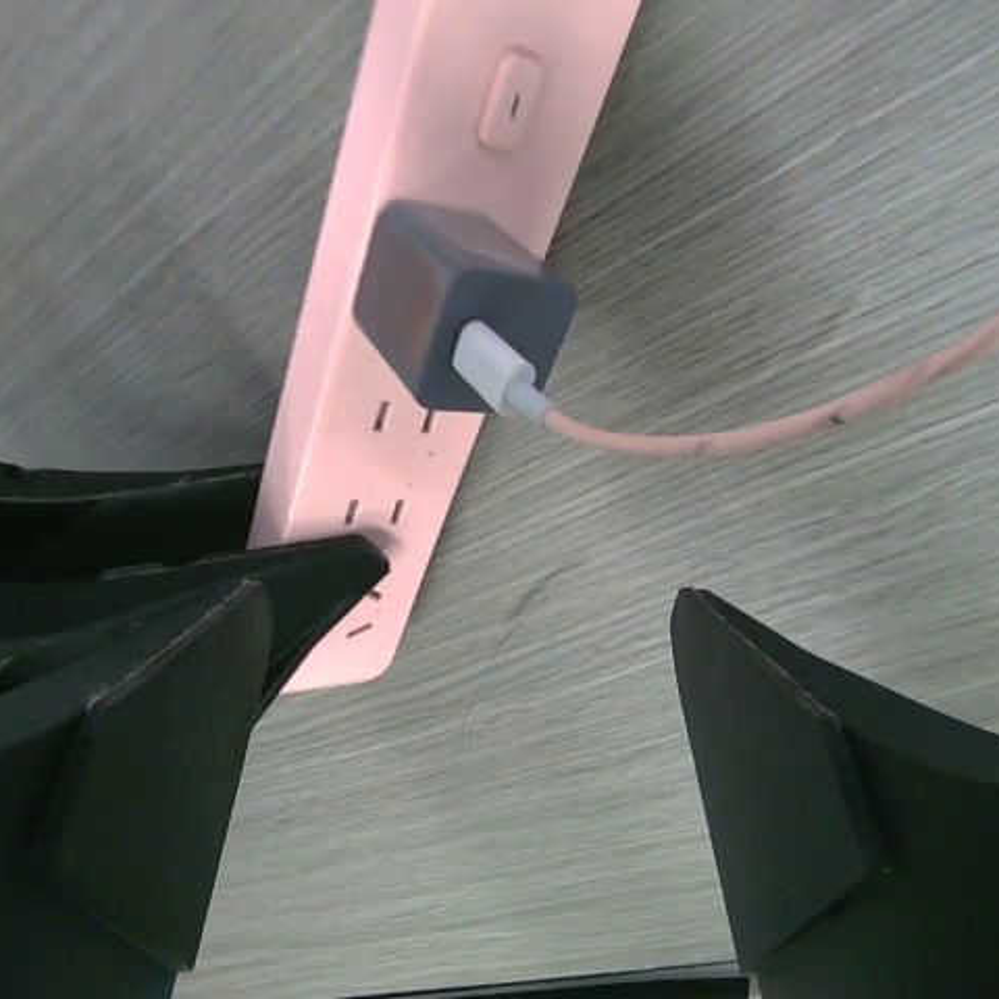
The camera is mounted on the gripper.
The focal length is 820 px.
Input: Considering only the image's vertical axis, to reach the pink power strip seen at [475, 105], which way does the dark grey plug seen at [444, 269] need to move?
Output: Up
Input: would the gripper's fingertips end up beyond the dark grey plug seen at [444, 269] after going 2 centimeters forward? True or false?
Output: False
